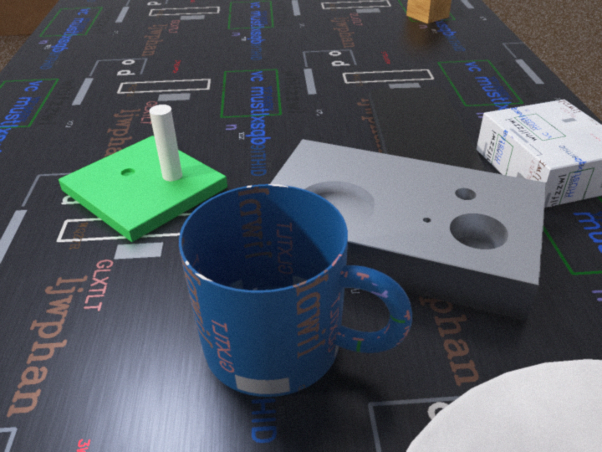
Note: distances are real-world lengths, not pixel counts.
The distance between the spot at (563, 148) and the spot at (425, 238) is 13.6cm.
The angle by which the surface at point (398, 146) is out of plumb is 90 degrees.
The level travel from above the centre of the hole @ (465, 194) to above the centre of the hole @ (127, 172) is 23.3cm.
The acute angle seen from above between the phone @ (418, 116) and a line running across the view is 88 degrees.
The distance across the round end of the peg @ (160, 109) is 1.4cm.
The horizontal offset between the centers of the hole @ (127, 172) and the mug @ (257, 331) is 18.2cm.
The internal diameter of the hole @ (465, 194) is 1.3cm.
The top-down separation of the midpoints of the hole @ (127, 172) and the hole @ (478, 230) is 24.4cm.
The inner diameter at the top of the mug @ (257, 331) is 7.3cm.
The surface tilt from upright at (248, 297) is 0 degrees.
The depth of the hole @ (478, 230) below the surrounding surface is 1.8cm.
